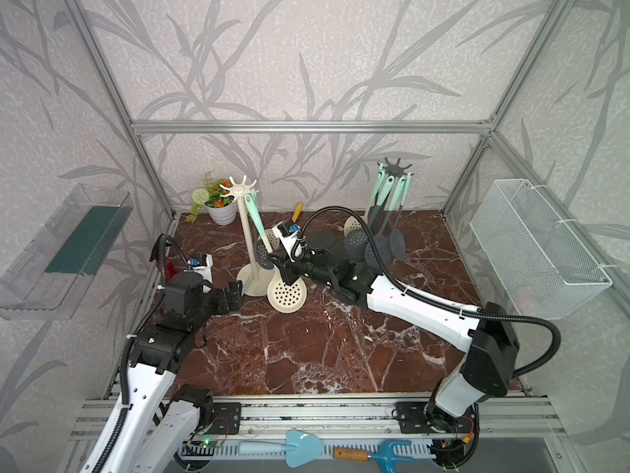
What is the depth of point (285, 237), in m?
0.64
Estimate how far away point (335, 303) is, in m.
0.97
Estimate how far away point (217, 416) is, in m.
0.75
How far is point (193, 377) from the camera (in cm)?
82.0
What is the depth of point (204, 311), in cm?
59.6
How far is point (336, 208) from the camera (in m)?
0.63
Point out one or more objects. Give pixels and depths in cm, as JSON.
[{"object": "blue garden fork wooden handle", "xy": [385, 459], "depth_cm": 68.3}, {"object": "white wire mesh basket", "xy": [547, 266], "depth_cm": 63.0}, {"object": "potted artificial plant", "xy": [221, 210], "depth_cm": 109.0}, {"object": "dark grey utensil rack stand", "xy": [400, 170], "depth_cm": 77.5}]
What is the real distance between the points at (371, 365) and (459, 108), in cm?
84.8
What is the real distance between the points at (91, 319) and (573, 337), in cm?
125.6
